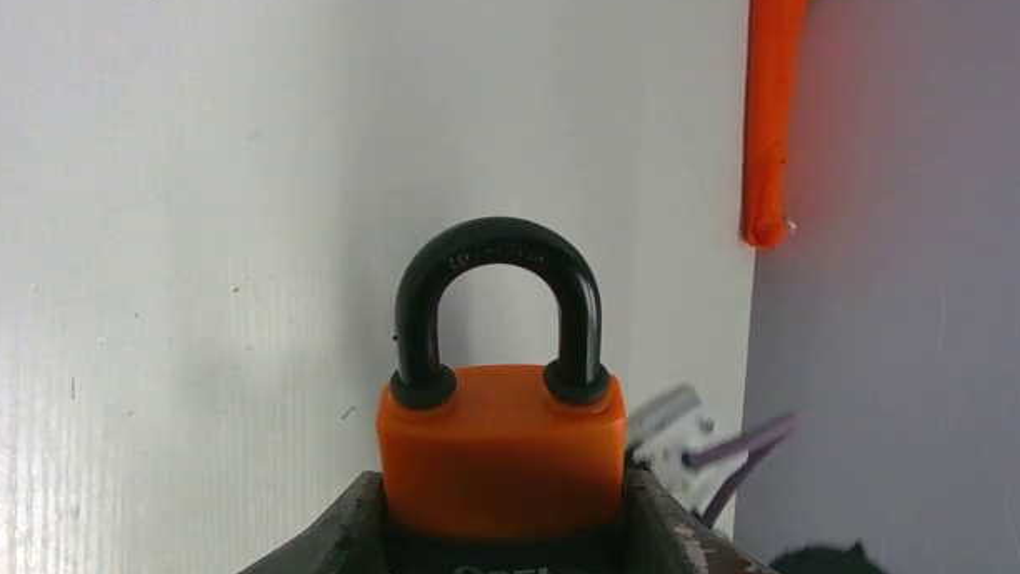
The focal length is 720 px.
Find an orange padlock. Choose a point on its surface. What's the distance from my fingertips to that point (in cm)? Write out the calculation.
Where the fingertips would meet: pixel (510, 483), depth ~ 14.9 cm
Orange padlock: pixel (500, 436), depth ~ 11.7 cm
Ahead = object depth - fingertip depth = 11.7 - 14.9 = -3.2 cm
Right of the fingertips ~ -0.1 cm
Down from the fingertips ~ -1.2 cm
Distance = sqrt(ahead**2 + right**2 + down**2) = sqrt((-3.2)**2 + (-0.1)**2 + (-1.2)**2) = 3.4 cm
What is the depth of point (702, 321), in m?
0.647
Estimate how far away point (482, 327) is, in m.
0.415
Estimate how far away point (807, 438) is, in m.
0.797
